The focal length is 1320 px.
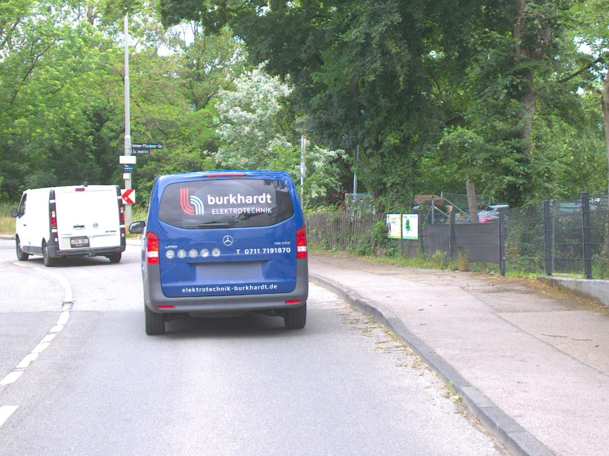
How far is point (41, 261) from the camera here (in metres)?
32.4

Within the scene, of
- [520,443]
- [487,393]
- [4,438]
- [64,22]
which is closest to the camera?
[520,443]

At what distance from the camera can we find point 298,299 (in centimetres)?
1408

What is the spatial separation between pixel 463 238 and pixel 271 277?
34.7ft

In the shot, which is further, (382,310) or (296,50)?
(296,50)

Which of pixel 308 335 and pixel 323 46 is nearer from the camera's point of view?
pixel 308 335

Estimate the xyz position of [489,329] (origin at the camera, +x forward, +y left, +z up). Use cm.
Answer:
(1398, -196, -107)

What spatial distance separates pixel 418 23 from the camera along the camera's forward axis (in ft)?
85.8

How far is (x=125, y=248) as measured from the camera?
31.6 meters

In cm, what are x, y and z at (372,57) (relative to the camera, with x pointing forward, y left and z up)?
(2624, -134, 337)

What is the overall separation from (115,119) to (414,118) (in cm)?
2986

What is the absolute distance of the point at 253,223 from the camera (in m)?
14.2

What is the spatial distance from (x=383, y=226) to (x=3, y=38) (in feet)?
94.3

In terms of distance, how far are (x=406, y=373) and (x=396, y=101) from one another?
1612cm

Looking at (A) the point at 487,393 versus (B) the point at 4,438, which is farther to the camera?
(A) the point at 487,393

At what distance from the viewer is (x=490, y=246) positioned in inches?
909

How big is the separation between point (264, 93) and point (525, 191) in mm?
25414

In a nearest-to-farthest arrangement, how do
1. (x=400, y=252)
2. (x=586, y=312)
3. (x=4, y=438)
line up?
(x=4, y=438) → (x=586, y=312) → (x=400, y=252)

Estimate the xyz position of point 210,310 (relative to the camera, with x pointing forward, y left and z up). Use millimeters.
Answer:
(13988, 995, -870)

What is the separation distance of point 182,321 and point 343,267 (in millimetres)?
9807

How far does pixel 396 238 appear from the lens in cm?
2805

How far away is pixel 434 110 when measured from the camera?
28.5 metres

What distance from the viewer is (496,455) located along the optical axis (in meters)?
7.92
